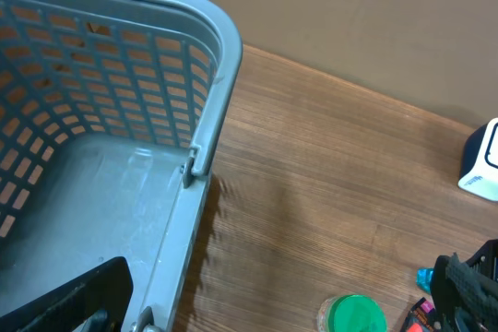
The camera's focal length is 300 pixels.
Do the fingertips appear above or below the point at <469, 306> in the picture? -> Above
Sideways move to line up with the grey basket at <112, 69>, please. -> Left: 19.1 cm
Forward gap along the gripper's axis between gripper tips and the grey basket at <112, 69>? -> 27.8 cm
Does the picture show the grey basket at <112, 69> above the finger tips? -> Yes
